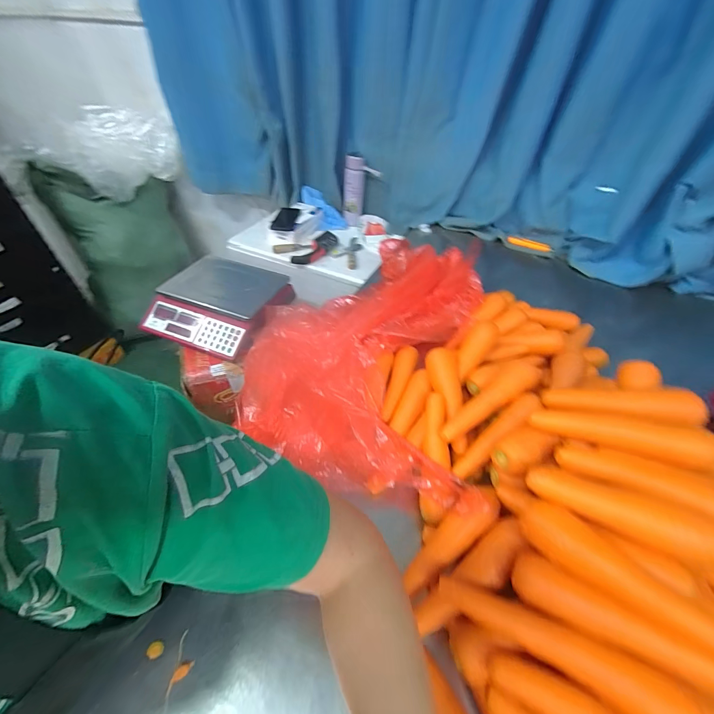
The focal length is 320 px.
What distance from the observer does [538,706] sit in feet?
0.897

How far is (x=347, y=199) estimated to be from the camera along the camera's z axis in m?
1.181

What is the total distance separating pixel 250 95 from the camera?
1184mm

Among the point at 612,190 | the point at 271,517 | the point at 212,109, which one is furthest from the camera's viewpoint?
the point at 212,109

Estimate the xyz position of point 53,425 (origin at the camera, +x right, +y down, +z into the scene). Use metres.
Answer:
(-0.128, 0.029, 0.134)

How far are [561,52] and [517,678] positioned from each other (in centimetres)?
123.3

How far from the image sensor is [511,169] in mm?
962

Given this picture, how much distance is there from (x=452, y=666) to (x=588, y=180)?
3.626 ft

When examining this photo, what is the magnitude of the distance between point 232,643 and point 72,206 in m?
1.669

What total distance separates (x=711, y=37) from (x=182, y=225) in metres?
1.813

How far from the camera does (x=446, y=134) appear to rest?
101.8cm

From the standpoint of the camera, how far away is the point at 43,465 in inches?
5.06

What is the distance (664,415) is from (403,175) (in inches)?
40.72

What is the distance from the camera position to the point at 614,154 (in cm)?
80.8

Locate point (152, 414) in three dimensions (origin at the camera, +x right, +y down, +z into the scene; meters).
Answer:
(-0.106, 0.030, 0.164)

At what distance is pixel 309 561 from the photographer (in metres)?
0.218

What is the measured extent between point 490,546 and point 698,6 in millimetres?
1094

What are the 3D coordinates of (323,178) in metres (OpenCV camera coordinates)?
(-0.129, -0.696, 1.237)

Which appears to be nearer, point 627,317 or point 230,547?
point 230,547

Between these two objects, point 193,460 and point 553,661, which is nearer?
point 193,460

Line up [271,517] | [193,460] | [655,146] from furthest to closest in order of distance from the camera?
[655,146] > [271,517] > [193,460]

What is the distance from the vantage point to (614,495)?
1.074 ft

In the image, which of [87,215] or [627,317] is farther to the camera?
[87,215]
